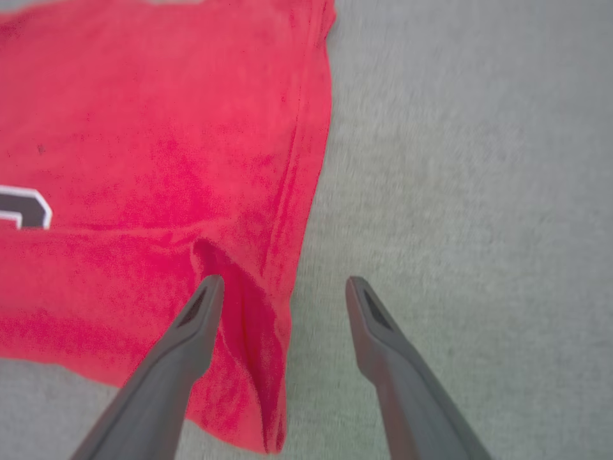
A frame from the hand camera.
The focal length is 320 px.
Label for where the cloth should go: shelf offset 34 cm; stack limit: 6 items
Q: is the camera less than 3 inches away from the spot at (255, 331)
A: No
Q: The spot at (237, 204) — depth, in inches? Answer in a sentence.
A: The spot at (237, 204) appears at a camera distance of 5.7 inches.
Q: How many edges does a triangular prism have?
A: Nine edges
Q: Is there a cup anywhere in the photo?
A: No, there is no cup in the photo.
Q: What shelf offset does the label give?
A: 34 cm
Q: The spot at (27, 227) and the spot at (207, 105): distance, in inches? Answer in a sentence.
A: The spot at (27, 227) and the spot at (207, 105) are 4.3 inches apart.
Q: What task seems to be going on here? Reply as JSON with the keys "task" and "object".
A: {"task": "handling or folding fabric", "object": "red cloth"}
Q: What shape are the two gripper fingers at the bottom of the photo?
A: They are long and narrow with rounded tips.
